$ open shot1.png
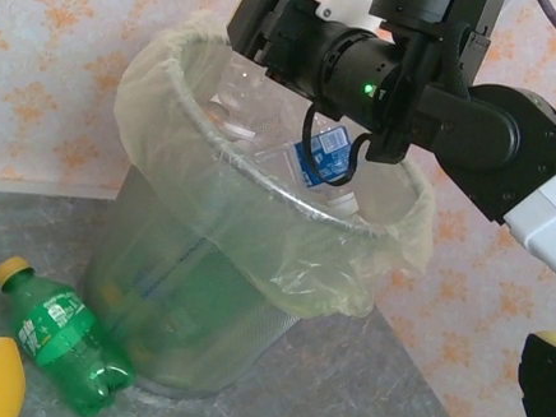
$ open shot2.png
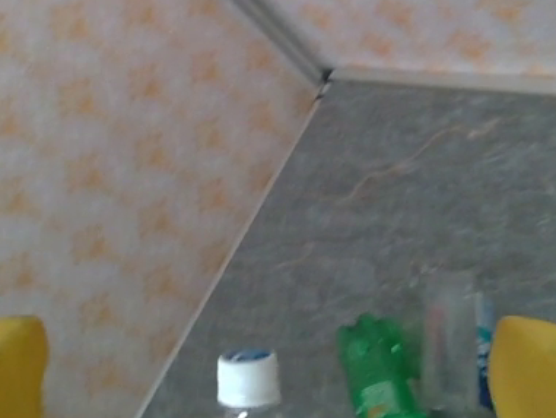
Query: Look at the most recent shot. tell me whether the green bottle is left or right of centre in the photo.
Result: right
